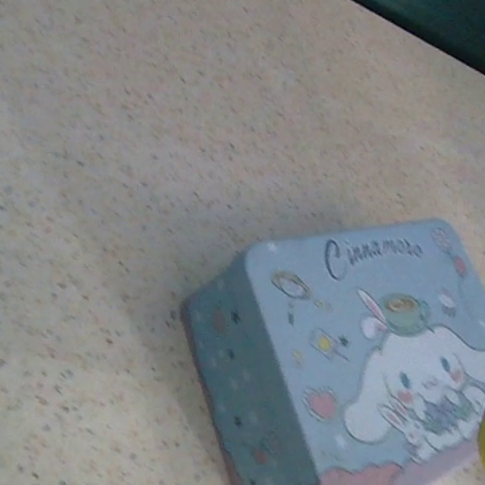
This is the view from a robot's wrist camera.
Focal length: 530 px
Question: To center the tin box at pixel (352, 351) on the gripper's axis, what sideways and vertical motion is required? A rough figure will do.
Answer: 6 cm to the right / 9 cm down.

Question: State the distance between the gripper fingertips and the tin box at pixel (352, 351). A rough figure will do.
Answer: Approx. 17 cm.

